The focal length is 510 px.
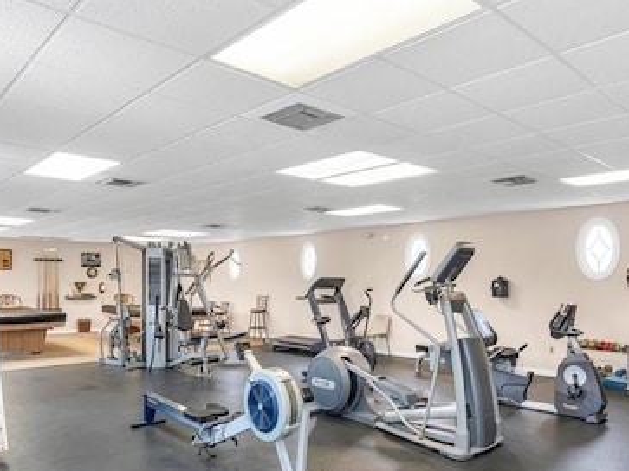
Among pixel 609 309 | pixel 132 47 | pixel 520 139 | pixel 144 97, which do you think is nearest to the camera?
pixel 132 47

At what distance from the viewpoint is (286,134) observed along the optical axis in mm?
3821

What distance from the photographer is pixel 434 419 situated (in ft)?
15.0

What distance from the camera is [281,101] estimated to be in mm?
3168

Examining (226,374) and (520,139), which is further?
(226,374)

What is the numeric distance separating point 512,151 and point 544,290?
12.9ft

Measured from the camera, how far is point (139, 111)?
336 cm

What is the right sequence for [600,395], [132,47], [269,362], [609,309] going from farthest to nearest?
[269,362], [609,309], [600,395], [132,47]

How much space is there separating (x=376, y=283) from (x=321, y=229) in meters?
1.66

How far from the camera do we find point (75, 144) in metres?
4.11

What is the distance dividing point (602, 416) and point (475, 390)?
1.89 metres

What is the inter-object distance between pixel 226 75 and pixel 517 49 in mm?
1451

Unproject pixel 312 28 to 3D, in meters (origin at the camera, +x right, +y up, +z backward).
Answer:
(-0.01, 0.92, -2.38)

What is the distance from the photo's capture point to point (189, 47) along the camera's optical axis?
2471 mm

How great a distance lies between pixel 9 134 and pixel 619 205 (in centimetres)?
700

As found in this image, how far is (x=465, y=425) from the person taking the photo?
12.8ft

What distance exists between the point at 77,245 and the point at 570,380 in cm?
1222

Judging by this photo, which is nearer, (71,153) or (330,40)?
(330,40)

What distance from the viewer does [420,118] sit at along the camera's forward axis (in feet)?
11.4

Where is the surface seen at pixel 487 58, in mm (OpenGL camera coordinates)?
(844, 853, -2568)

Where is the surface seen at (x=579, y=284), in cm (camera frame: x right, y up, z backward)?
(374, -71, -712)

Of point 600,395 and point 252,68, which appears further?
point 600,395

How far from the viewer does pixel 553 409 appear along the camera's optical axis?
526 centimetres
